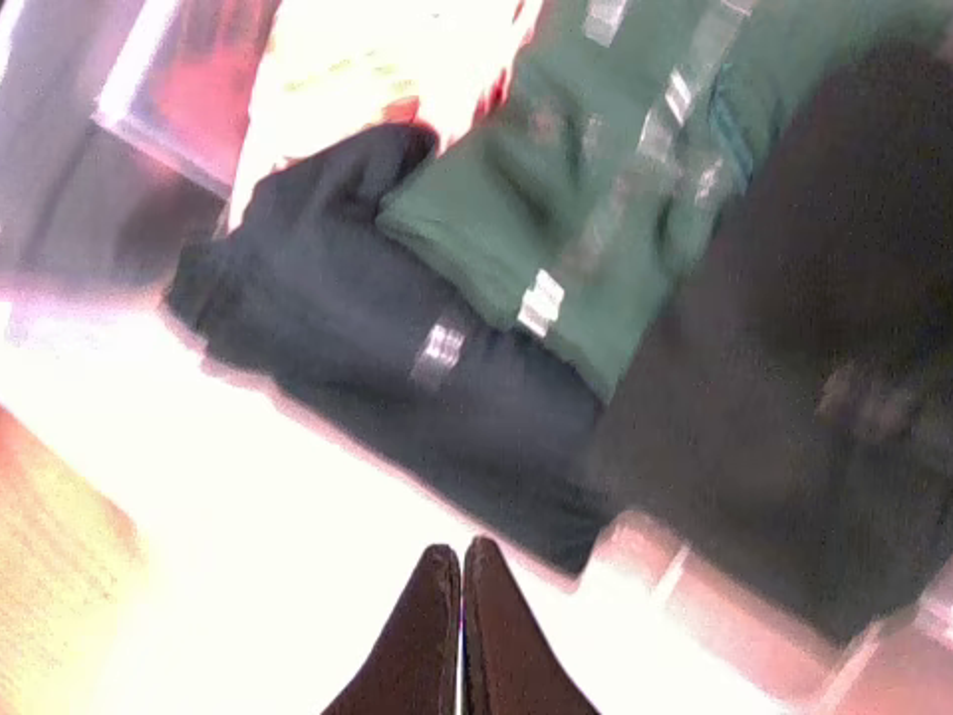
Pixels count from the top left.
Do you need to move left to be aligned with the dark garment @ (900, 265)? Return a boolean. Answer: false
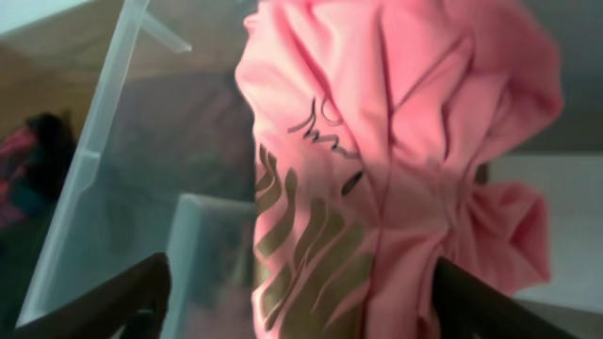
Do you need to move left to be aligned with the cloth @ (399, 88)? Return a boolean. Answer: false
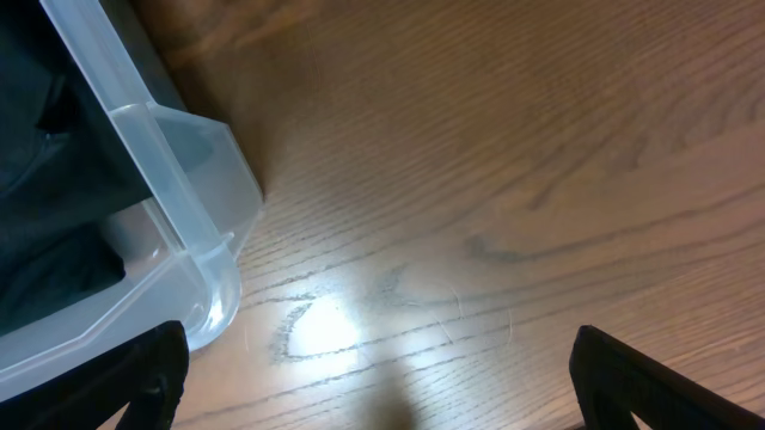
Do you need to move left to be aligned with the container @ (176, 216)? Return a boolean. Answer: true
